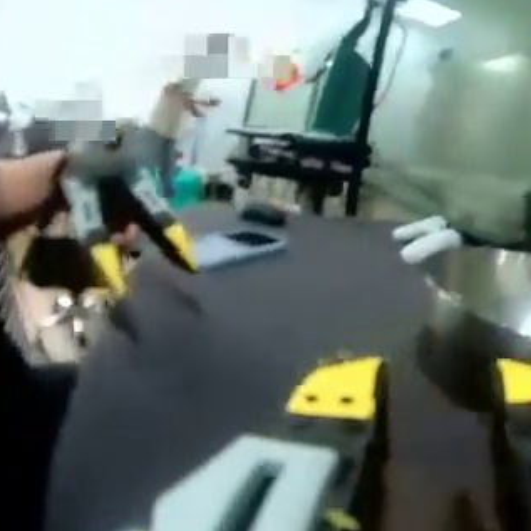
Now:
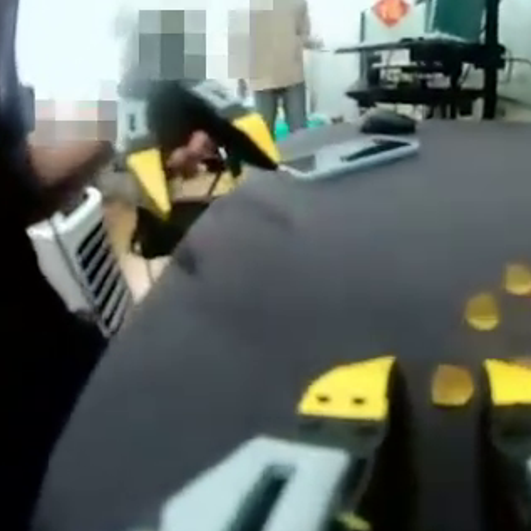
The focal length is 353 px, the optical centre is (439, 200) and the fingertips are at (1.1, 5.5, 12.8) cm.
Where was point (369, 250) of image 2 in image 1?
[253, 333]
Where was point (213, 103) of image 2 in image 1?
[148, 206]
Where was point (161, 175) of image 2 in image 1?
[116, 262]
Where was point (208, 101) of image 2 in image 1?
[145, 204]
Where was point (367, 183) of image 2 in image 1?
[247, 275]
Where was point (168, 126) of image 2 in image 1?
[114, 217]
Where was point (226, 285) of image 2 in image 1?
[162, 352]
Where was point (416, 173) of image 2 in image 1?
[284, 268]
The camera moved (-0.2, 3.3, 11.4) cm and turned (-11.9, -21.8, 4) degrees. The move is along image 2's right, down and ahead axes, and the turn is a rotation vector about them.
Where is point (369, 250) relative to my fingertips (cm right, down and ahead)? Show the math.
Same point in image 1: (253, 333)
Lens distortion: too large to triangulate
Estimated depth ≈ 20.8 cm
Right of the camera = (x − centre x) × depth ÷ focal length = (369 − 439) × 20.8 ÷ 353 = -4.1 cm
Down from the camera = (y − centre y) × depth ÷ focal length = (250 − 200) × 20.8 ÷ 353 = 2.9 cm
Offset = (right, down, depth) − fingertips = (-4.1, 2.9, 20.8) − (1.1, 5.5, 12.8) = (-5.2, -2.6, 8.0) cm
If I closed now, would that point be between the fingertips? no
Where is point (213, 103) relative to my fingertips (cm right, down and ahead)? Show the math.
Same point in image 1: (148, 206)
Lens distortion: too large to triangulate
Estimated depth ≈ 20.7 cm
Right of the camera ≈ -16.1 cm
Down from the camera ≈ -7.0 cm
Offset = (right, down, depth) − fingertips = (-16.1, -7.0, 20.7) − (1.1, 5.5, 12.8) = (-17.2, -12.5, 7.9) cm
If I closed now, would that point be between the fingertips? no
